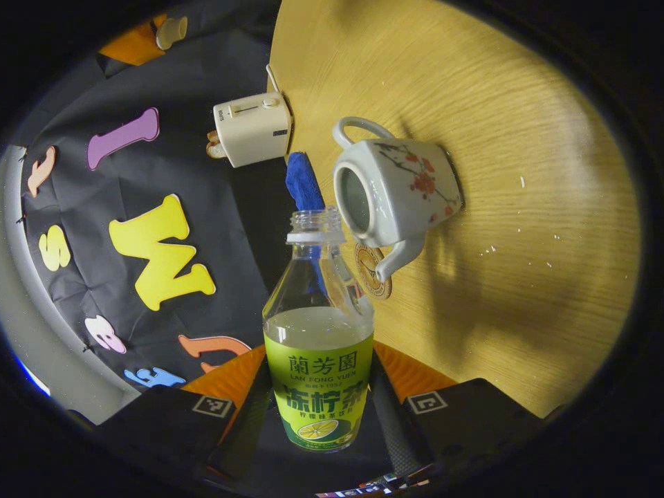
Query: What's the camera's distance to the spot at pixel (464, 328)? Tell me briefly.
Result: The camera is 142 mm from the spot at pixel (464, 328).
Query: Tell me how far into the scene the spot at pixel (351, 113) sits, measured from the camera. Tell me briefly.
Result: The spot at pixel (351, 113) sits about 197 mm away.
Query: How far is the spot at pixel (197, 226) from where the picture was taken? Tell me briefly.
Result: It's 542 mm away.
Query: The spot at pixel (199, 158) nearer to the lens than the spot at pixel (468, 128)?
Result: No.
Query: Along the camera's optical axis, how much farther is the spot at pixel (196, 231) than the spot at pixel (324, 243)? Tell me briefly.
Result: Roughly 445 mm.
